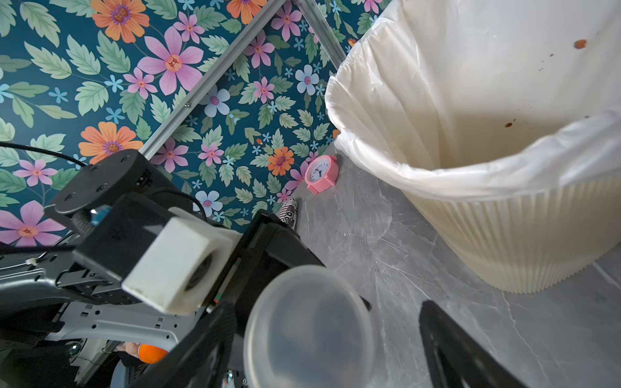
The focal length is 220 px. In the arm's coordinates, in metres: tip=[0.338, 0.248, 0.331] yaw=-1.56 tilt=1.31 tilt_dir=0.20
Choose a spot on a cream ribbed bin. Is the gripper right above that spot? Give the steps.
Cream ribbed bin: pixel (527, 240)
Going straight down, the gripper lands at: (467, 387)
Offset right in the image ≈ 0.105 m
Offset up in the image ≈ 0.061 m
Image right, in the arm's axes = (cos(yaw), sin(yaw)) = (cos(-1.56), sin(-1.56)) = (0.011, -1.000)
Image up, in the arm's axes = (-sin(yaw), cos(yaw)) = (1.000, 0.011)
Move = offset right × image right + offset up × image up = 0.105 × (0.011, -1.000) + 0.061 × (1.000, 0.011) = (0.062, -0.104) m
New position = tip + move = (0.338, 0.248) + (0.062, -0.104) = (0.400, 0.144) m
Distance to move = √(0.062² + (-0.104)²) = 0.121 m
Lined up (within 0.02 m)? 0.121 ≥ 0.02, so no
